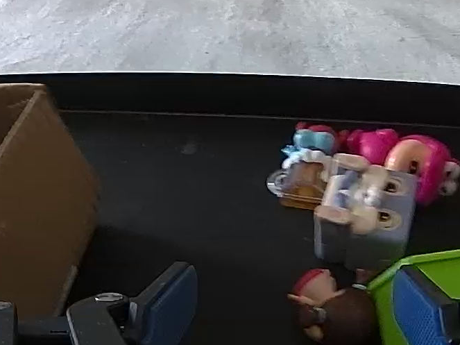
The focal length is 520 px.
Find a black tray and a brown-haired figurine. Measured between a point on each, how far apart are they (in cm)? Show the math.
Black tray: at (184, 150), depth ≈ 32.9 cm
Brown-haired figurine: at (339, 320), depth ≈ 21.8 cm
Offset in the image plane ≈ 11.7 cm
Depth offset = 32.9 − 21.8 = 11.1 cm
Straight-line distance = √(offset in the image plane² + depth offset²) = √(11.7² + 11.1²) = 16.1 cm
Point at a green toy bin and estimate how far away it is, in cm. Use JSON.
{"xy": [458, 273], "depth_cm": 20.6}
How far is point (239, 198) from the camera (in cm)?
29.9
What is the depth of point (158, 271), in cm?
26.5
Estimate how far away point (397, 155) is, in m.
0.273
